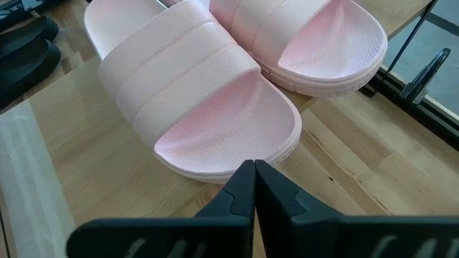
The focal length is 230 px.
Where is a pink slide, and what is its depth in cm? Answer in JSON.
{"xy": [214, 118], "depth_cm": 16.4}
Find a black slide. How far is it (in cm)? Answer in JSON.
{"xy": [27, 65], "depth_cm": 45.4}
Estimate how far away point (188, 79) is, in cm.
14.8
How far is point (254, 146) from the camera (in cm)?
15.4
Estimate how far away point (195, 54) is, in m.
0.151
